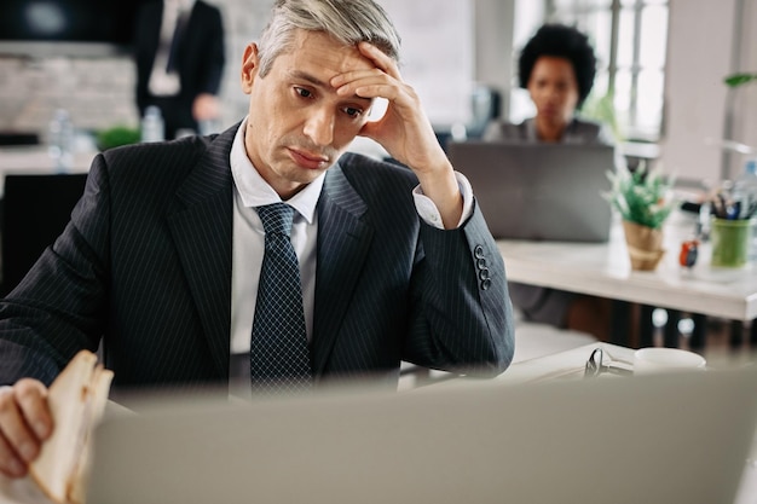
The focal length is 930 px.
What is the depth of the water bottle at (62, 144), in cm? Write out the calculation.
Opposite edges: (60, 108), (60, 172)
Physical size ≈ 25.6 cm
Size in the image = 172 − 108 = 64 px
Distance from the camera = focal length × physical size / size in the image = 930 × 25.6 / 64 = 372.0 cm
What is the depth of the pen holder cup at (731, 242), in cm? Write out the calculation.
Opposite edges: (731, 219), (731, 268)
Physical size ≈ 11.3 cm
Size in the image = 268 − 219 = 49 px
Distance from the camera = focal length × physical size / size in the image = 930 × 11.3 / 49 = 214.5 cm
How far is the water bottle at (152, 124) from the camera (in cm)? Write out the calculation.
Opposite edges: (152, 105), (152, 142)
Physical size ≈ 15.8 cm
Size in the image = 142 − 105 = 37 px
Distance from the camera = focal length × physical size / size in the image = 930 × 15.8 / 37 = 397.1 cm
